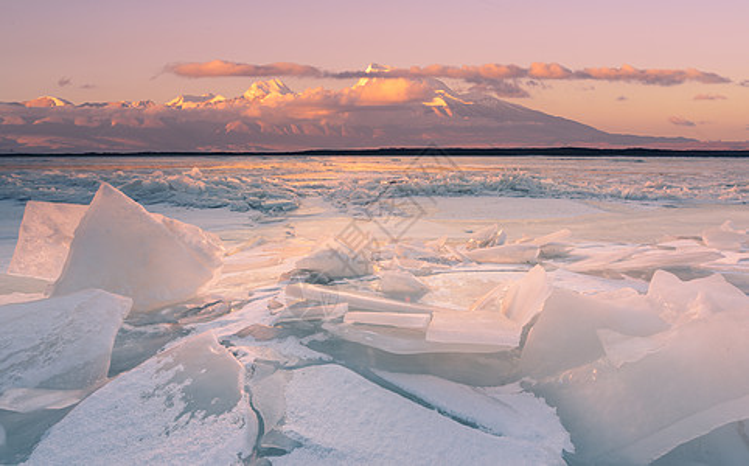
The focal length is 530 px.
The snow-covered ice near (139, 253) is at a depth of 2.61 m.
